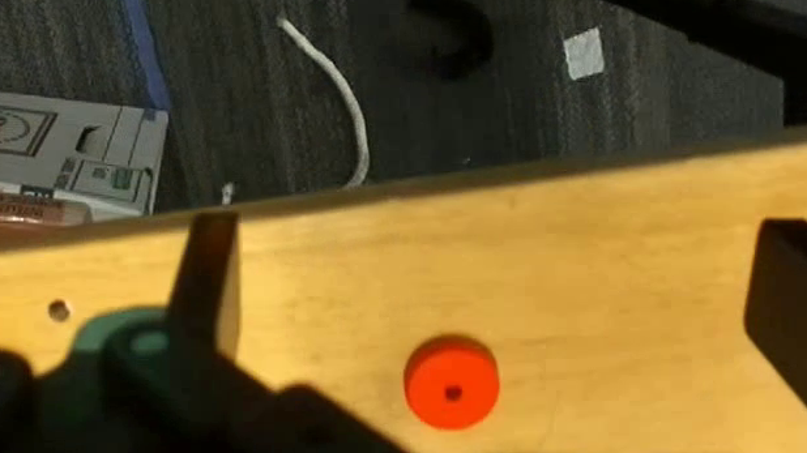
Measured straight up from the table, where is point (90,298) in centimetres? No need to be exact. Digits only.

0

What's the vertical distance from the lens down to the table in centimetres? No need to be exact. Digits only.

33

